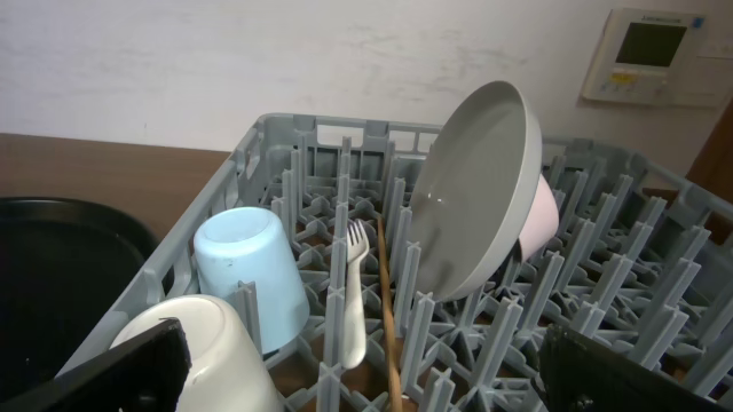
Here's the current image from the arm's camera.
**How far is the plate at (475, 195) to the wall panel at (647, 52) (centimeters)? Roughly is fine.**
45

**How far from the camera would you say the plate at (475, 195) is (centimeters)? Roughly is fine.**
32

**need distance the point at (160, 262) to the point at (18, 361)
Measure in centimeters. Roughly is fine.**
15

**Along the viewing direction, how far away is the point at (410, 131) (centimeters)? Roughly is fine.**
50

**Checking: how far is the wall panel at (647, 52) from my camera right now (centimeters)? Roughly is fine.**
54

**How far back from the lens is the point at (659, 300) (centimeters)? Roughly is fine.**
32

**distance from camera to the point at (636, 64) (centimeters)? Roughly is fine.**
55

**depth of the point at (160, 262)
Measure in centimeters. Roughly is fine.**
22

